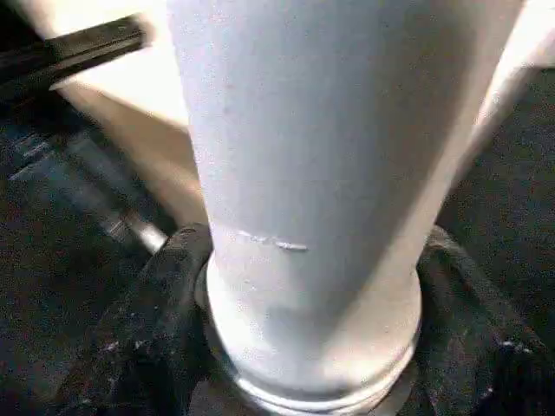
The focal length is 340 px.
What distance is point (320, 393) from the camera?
76 millimetres

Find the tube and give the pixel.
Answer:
(322, 174)

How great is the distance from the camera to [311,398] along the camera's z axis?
7.6 centimetres
